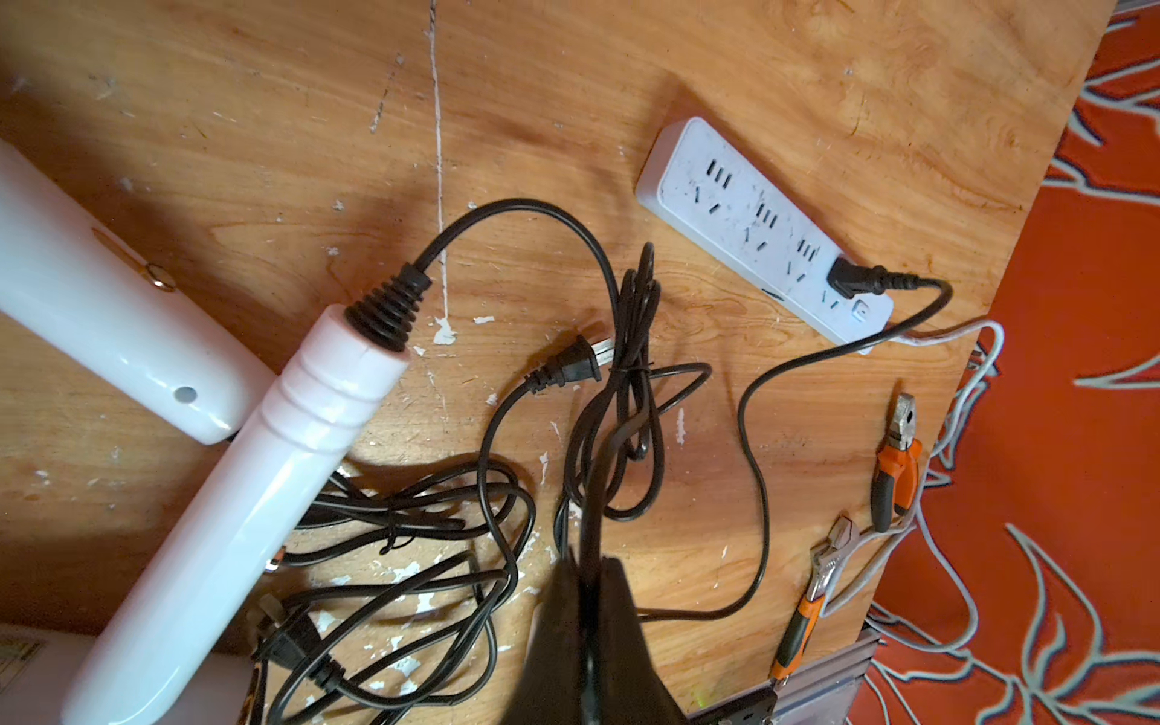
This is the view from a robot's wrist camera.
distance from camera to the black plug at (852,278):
10.2 inches
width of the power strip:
2.0 inches
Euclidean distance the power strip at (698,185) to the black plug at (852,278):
5.0 inches
